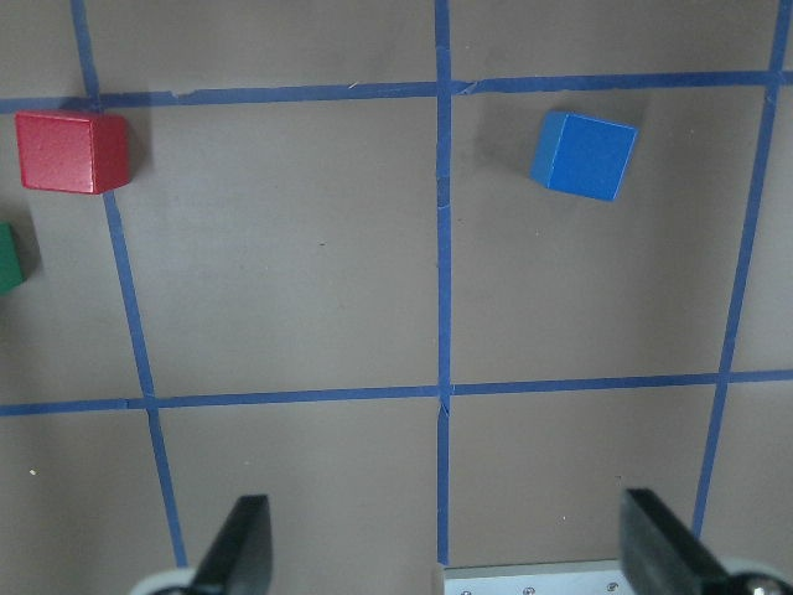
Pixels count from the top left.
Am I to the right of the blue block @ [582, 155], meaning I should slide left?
Nope
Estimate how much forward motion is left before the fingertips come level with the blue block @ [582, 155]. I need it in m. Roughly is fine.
~0.23 m
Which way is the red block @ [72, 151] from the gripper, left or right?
Left
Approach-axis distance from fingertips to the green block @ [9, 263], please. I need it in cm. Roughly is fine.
~27 cm
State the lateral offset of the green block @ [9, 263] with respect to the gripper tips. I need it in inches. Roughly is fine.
Left by 12 in
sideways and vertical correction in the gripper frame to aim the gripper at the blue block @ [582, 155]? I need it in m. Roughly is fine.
Right by 0.11 m, up by 0.13 m
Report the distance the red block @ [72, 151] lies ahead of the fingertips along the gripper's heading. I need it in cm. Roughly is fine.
~22 cm
